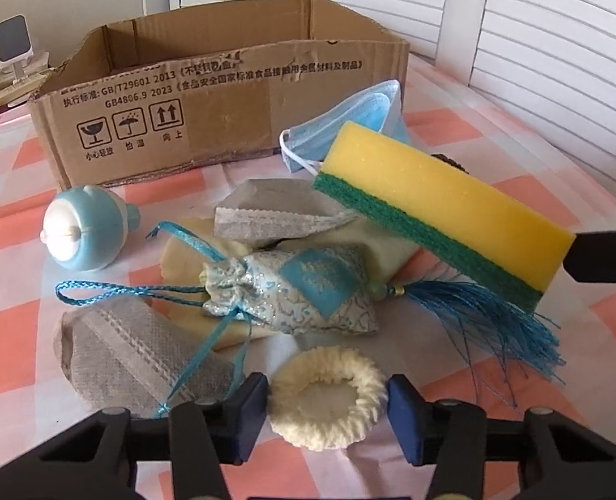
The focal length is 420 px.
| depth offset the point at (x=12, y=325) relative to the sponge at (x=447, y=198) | 4.3 cm |
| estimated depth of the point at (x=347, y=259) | 18.7 cm |
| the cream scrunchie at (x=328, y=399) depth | 15.0 cm |
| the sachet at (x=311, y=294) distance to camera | 17.0 cm |
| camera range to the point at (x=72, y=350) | 15.1 cm |
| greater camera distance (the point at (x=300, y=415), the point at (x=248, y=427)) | the point at (x=300, y=415) |
